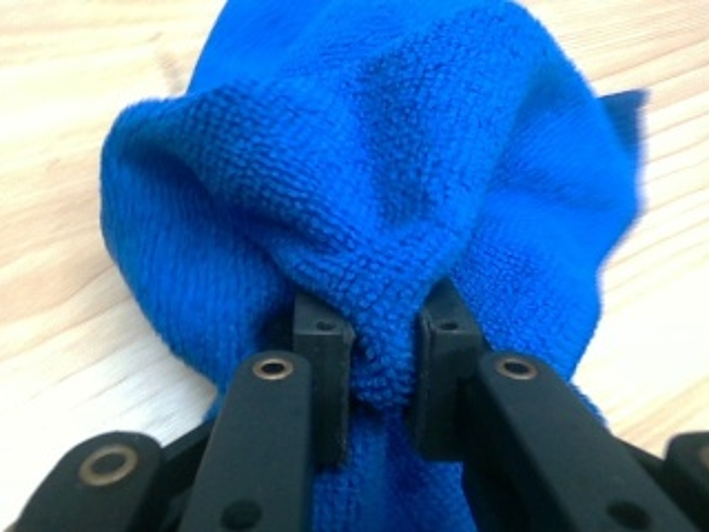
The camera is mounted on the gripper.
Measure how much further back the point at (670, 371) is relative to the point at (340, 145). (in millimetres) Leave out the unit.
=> 51
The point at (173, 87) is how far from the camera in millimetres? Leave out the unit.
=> 158
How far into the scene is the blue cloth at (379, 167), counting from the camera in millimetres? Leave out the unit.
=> 93
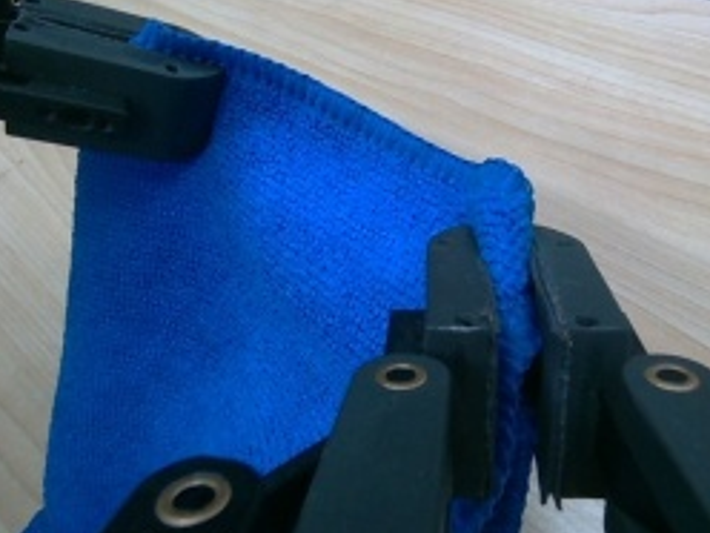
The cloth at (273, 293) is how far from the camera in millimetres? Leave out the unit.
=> 118
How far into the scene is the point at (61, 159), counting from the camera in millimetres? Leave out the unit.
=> 334
